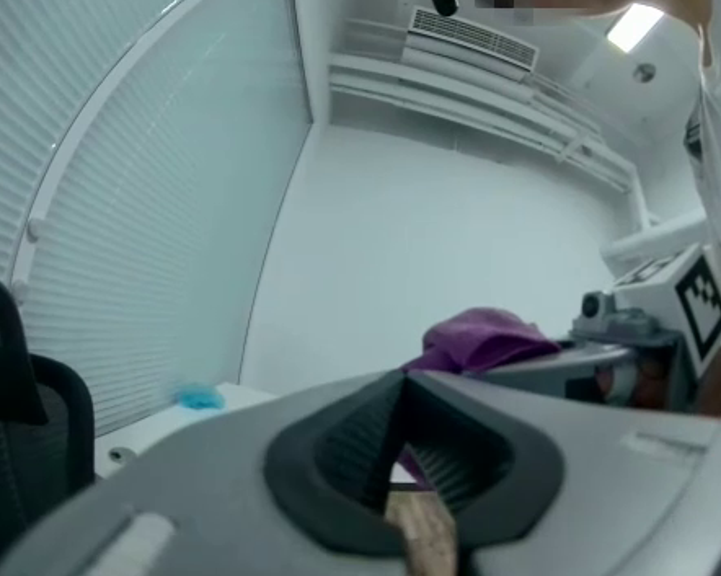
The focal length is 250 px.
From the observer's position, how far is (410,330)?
5.056 feet

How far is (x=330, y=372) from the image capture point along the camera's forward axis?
1463 mm

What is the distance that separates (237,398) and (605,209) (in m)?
3.579

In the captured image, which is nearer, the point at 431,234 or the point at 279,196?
the point at 279,196

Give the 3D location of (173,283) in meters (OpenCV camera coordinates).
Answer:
(-0.629, 0.002, 0.748)

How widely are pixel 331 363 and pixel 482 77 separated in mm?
2209

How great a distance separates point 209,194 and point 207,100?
1.092ft

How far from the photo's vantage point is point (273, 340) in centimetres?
146.9

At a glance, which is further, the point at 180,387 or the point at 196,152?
the point at 180,387

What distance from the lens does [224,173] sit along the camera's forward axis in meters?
0.851

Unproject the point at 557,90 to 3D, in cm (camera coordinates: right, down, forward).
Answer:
(162.3, -161.7, 124.9)

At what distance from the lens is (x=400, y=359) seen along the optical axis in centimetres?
150.5

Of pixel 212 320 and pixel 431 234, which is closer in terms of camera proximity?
pixel 212 320

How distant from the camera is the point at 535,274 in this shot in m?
1.658

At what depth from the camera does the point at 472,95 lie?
4.401 ft

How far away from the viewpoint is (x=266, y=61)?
789 millimetres

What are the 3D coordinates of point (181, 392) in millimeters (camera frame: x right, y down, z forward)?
(-672, 407, 828)

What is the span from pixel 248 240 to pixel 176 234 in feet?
1.646

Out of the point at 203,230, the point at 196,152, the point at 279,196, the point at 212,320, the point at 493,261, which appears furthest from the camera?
the point at 493,261

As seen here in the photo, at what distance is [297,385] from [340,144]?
1.769 m

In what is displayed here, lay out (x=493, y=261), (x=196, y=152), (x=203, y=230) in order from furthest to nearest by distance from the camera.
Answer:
(x=493, y=261) → (x=203, y=230) → (x=196, y=152)

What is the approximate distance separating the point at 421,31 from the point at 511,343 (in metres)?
1.966

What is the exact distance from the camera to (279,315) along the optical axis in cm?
149.7
